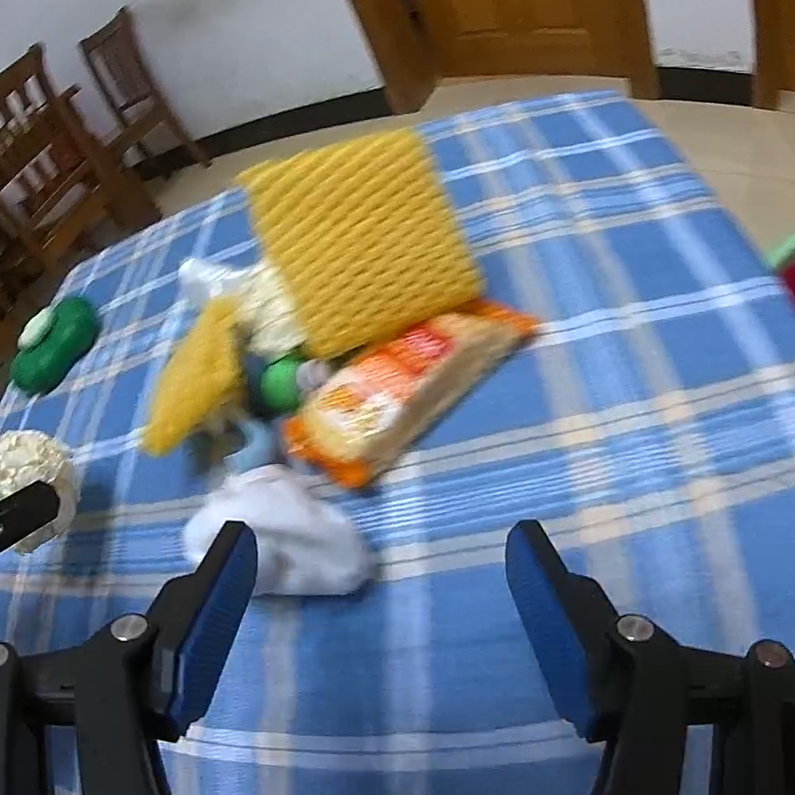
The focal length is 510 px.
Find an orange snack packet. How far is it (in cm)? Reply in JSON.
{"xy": [383, 399], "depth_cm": 18.3}
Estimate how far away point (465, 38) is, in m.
1.569
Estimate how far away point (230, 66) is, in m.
1.676
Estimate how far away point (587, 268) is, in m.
0.212
